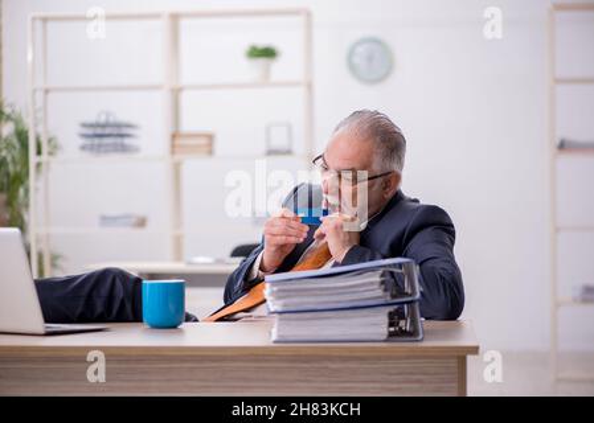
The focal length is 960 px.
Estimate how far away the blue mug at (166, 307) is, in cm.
172.2
